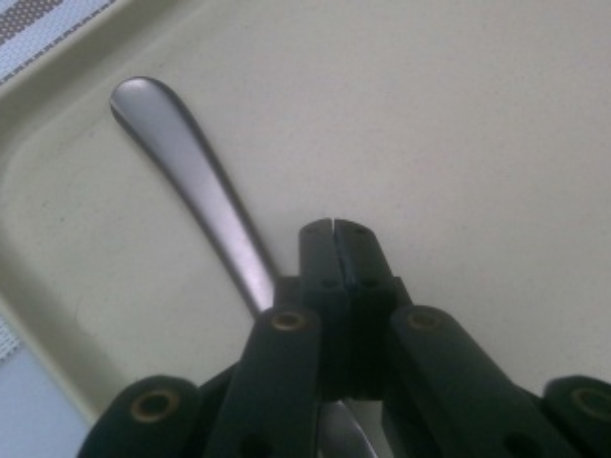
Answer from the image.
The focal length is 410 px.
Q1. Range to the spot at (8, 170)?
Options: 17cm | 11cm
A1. 11cm

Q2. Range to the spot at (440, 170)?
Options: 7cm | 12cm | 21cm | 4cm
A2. 12cm

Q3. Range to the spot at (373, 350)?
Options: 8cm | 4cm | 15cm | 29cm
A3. 8cm

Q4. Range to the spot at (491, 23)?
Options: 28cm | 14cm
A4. 14cm

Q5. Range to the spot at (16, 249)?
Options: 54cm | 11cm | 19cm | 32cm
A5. 11cm

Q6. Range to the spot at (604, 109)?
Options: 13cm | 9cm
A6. 13cm

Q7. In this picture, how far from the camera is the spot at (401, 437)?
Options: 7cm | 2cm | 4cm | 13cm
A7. 7cm

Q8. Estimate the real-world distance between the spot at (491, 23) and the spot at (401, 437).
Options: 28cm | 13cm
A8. 13cm

